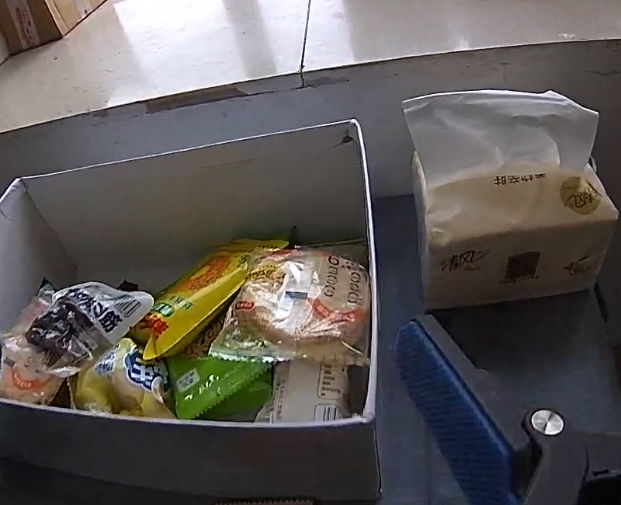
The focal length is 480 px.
Q1. Work out how far the spot at (251, 331) is from the camera's viewpoint. Use mm. Format: JSON
A1. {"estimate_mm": 264}

Q2. Need depth of the spot at (184, 24) from the camera. Use mm. Format: JSON
A2. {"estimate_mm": 525}

Q3. Which lies at a shorter distance from the camera: the spot at (93, 387) or the spot at (126, 164)? Format: JSON
A3. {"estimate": "spot at (93, 387)"}

Q4. What is the depth value of the spot at (32, 467)? Use mm. Format: JSON
A4. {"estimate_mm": 286}

Q5. Would you say the spot at (321, 330) sits under 430 mm away from the camera? Format: JSON
A5. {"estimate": true}

Q6. Could you tell me how far apart the spot at (32, 467) and the spot at (184, 24) really are? Use mm. Format: JSON
A6. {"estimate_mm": 510}

Q7. What's the length of the vector from the spot at (321, 330) to the spot at (93, 387)? Use mm. Format: JSON
A7. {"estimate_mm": 142}

Q8. 200 mm — is the spot at (310, 327) closer than that to the camera? Format: JSON
A8. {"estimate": false}

